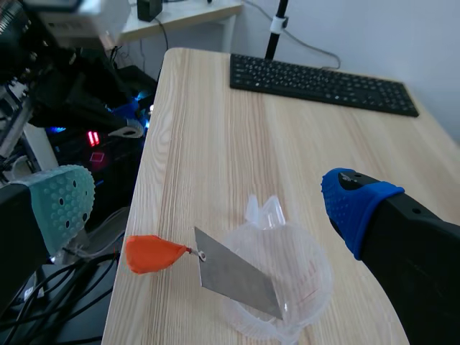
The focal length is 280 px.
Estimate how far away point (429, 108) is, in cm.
67.9
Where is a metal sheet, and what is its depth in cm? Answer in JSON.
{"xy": [228, 276], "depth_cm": 21.8}
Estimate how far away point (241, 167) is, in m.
0.418
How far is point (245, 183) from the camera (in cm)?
39.8
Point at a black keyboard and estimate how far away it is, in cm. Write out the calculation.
Location: (257, 75)
Edges: (230, 70), (410, 99)
Span in pixels = √((410 − 230)² + (99 − 70)²) = 182 px
True span ≈ 40.8 cm
Depth = focal length × true span ÷ span in pixels = 280 × 40.8 ÷ 182 = 62.8 cm
